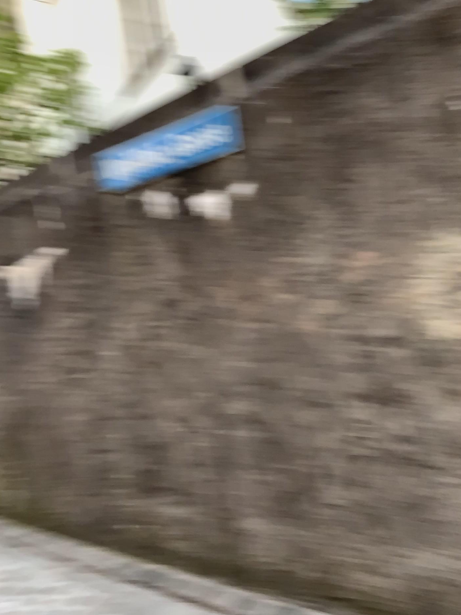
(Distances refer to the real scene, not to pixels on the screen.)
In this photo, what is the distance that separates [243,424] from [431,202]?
4.00ft

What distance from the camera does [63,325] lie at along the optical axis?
10.2 ft

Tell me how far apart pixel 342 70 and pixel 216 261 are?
95 cm

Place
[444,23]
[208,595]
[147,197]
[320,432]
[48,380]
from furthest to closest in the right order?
[48,380] → [147,197] → [208,595] → [320,432] → [444,23]

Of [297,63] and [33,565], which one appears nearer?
[297,63]

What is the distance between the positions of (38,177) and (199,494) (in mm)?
2100

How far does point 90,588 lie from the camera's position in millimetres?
2578

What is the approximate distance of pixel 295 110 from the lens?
87.0 inches

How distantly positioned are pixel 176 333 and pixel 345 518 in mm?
1129

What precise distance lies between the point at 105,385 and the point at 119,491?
57 cm

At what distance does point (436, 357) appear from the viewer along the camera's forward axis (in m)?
1.90

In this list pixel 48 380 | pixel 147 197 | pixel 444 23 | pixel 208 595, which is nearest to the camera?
pixel 444 23

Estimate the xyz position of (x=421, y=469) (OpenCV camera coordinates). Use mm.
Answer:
(697, 589, 1931)

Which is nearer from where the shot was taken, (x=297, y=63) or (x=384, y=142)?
(x=384, y=142)

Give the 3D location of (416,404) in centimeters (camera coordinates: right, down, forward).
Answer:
(68, 36, 194)

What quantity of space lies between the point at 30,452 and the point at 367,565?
2.15 m

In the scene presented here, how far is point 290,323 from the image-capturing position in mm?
2249

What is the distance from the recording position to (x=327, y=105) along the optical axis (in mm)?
2132

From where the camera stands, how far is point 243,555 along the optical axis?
2.39 meters

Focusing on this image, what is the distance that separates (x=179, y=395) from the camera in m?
2.60

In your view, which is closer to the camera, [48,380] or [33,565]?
[33,565]

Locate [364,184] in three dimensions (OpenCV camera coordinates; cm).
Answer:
(52, -47, 205)

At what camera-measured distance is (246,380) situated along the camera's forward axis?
7.79ft
